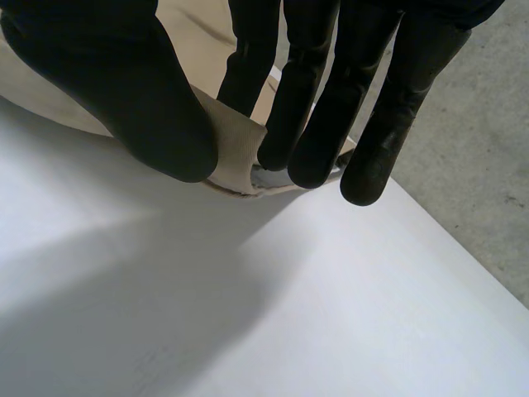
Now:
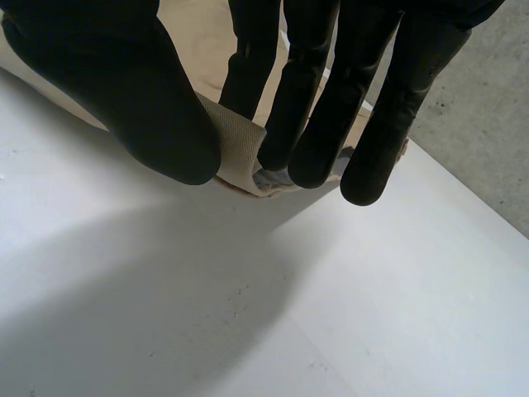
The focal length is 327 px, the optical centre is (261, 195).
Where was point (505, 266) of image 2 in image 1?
[456, 296]
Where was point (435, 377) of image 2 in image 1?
out of view
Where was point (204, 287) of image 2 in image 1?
[106, 356]
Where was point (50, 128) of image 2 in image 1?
out of view
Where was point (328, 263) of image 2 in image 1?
[267, 310]
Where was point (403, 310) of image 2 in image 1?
[347, 359]
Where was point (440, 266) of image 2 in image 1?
[391, 303]
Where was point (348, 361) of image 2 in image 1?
out of view
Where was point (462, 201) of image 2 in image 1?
[419, 226]
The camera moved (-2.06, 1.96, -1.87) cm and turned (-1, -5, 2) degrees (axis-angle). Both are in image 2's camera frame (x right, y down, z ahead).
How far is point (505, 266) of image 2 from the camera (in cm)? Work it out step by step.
Match in image 1: (456, 296)
Lens distortion: small
Without the rotation = (456, 296) rotated by (1, 5, -2) degrees = (499, 288)
Disparity in y = 288 − 266 = 22 px
Pixels from centre = 288 − 195 = 93 px
Depth = (focal length × move down − pixels from centre × move ahead) ÷ disparity = (327 × 1.96 − 93 × (-1.87)) ÷ 22 = (640.92 − (-173.91)) ÷ 22 = 814.83 ÷ 22 = 37.0 cm
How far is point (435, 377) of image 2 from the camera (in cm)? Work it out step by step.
Match in image 1: out of view, so can't triangulate
Depth ≈ 18.8 cm
